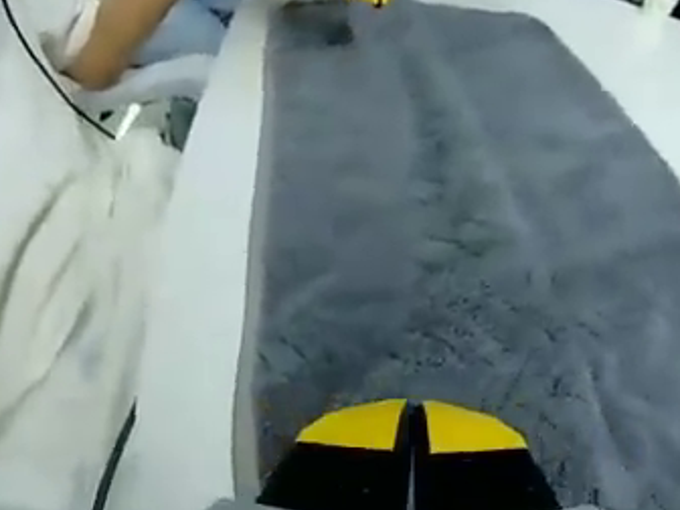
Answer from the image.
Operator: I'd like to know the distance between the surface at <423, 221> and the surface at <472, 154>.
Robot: 3 in.
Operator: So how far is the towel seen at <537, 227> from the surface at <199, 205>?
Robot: 7 in.
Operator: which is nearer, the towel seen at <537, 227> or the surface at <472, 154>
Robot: The towel seen at <537, 227>.
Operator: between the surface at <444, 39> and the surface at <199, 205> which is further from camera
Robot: The surface at <444, 39>.
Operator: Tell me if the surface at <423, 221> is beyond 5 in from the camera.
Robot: Yes.
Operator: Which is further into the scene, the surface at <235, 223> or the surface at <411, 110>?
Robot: The surface at <411, 110>.
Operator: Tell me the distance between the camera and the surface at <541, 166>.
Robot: 10 in.
